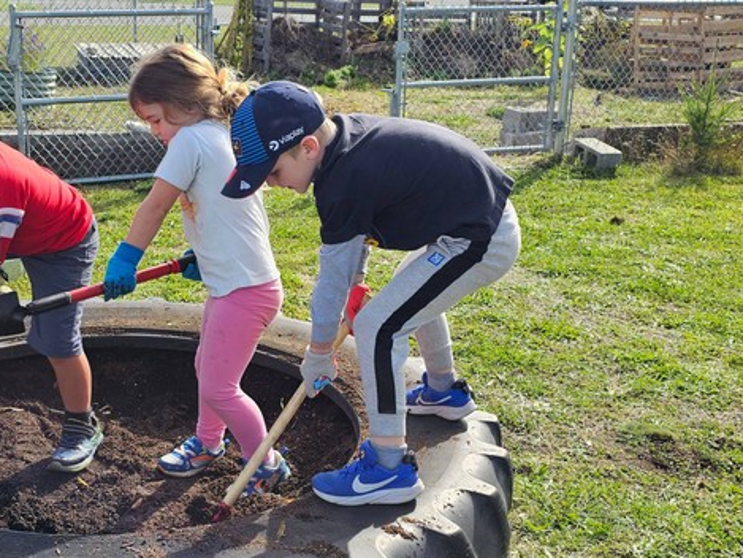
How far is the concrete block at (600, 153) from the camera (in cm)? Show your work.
Edge pixels: (572, 140), (619, 164)
True span ~ 42.1 cm
Span in the image = sqrt((619 - 572)**2 + (164 - 140)**2) = 53 px
Focal length ~ 1120 px
Distance from the camera = focal length * true span / span in the image = 1120 * 42.1 / 53 = 889.7 cm
